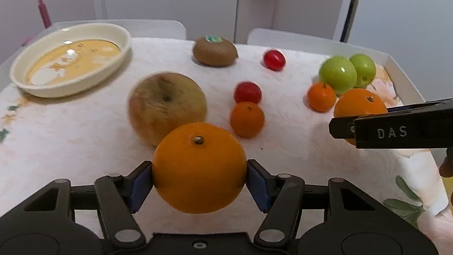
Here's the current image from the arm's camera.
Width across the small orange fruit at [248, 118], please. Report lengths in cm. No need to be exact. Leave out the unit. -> 3
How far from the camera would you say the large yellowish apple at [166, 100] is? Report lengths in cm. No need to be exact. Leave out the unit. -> 20
